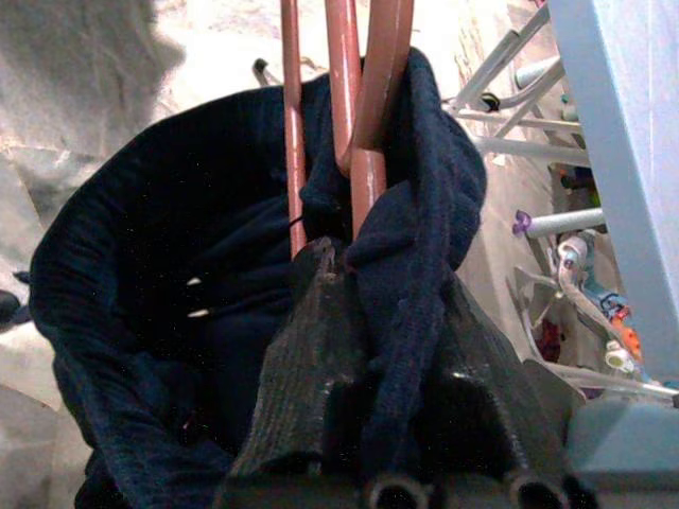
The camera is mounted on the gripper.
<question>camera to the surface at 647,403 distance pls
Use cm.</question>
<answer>88.5cm</answer>
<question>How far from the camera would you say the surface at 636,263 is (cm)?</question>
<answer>43.9cm</answer>
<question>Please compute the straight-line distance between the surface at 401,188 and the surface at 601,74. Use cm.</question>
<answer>45.3cm</answer>
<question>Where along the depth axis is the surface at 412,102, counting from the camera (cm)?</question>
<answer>8.5cm</answer>
